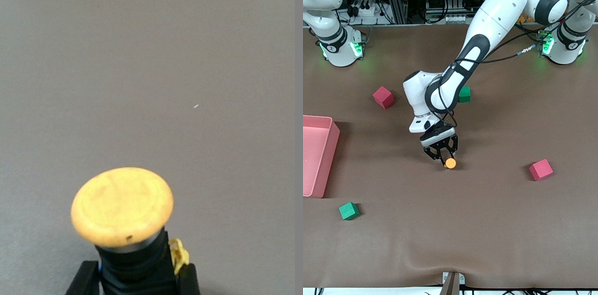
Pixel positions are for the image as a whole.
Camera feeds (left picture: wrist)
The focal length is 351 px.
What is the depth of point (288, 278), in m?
0.19
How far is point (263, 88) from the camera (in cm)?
27.5
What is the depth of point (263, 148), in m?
0.24
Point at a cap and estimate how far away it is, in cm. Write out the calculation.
Location: (121, 207)
Edge pixels: (72, 224), (171, 191)
Span in the image = sqrt((171 - 72)^2 + (224 - 191)^2) = 104 px
Real span ≈ 3.7 cm
Distance = focal length * real span / span in the image = 351 * 3.7 / 104 = 12.5 cm
